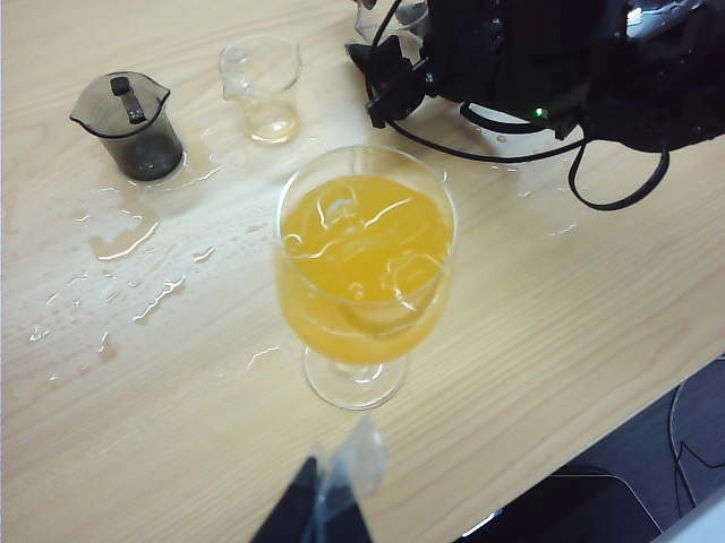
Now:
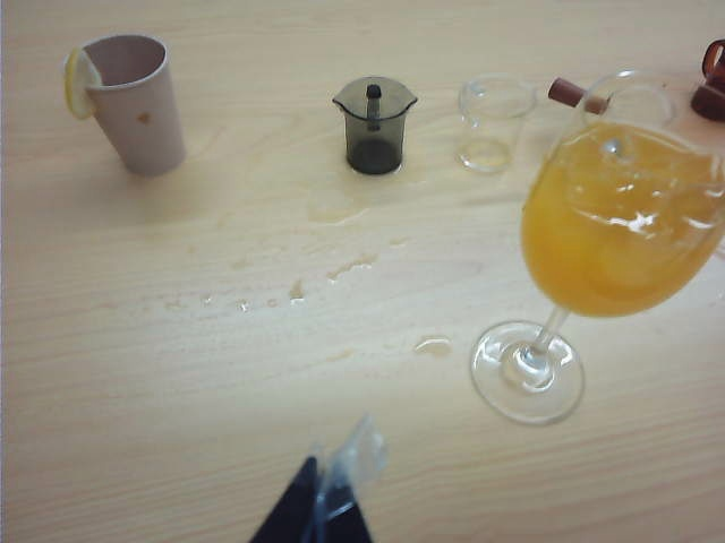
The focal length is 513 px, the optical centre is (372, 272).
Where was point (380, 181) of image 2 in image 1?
[165, 184]
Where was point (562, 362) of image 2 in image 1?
hidden
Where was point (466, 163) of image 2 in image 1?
[254, 137]
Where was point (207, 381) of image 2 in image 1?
[42, 481]
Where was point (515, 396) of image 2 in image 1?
[351, 386]
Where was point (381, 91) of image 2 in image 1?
[129, 83]
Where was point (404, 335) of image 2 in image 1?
[234, 359]
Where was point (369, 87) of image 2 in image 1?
[114, 82]
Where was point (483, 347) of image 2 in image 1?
hidden
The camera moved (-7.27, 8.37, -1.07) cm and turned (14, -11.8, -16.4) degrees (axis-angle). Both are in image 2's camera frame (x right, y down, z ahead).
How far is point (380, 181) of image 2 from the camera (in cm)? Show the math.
Match in image 1: (165, 184)
Lens distortion: small
Corrected for the turn = (165, 184) rotated by (-14, 11.8, 16.4) degrees = (295, 274)
Disparity in y = 274 − 181 = 93 px
Pixels from centre = 274 − 272 = 2 px
Depth = (focal length × move down − pixels from centre × move ahead) / disparity = (513 × 8.37 − 2 × (-1.07)) / 93 = (4293.81 − (-2.14)) / 93 = 4295.95 / 93 = 46.2 cm
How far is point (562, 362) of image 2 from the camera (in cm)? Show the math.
Match in image 1: hidden, so can't triangulate
Depth ≈ 35.0 cm
